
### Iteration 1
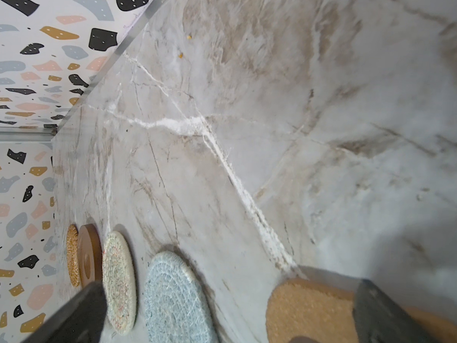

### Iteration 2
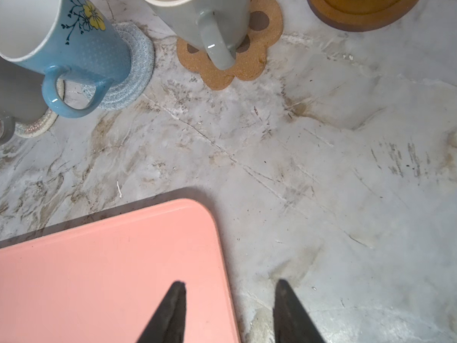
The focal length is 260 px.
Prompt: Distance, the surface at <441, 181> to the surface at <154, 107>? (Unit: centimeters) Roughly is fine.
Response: 28 centimeters

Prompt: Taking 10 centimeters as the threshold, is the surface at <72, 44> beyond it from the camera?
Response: yes

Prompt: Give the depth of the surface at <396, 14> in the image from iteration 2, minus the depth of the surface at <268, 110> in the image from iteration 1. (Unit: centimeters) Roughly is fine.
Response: 7 centimeters

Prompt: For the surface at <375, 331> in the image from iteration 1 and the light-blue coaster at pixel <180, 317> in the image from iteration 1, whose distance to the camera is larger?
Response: the light-blue coaster at pixel <180, 317> in the image from iteration 1

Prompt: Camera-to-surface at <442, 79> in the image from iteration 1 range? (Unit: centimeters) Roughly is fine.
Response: 8 centimeters

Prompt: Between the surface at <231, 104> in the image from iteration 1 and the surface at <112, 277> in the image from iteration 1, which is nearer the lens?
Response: the surface at <231, 104> in the image from iteration 1

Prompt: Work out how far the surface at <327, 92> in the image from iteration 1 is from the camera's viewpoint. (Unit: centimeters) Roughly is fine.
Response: 11 centimeters

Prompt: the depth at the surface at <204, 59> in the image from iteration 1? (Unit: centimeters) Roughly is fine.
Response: 18 centimeters

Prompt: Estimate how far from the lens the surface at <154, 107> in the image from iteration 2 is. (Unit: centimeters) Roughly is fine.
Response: 29 centimeters

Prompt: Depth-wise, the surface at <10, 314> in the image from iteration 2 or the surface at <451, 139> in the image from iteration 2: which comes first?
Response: the surface at <451, 139> in the image from iteration 2

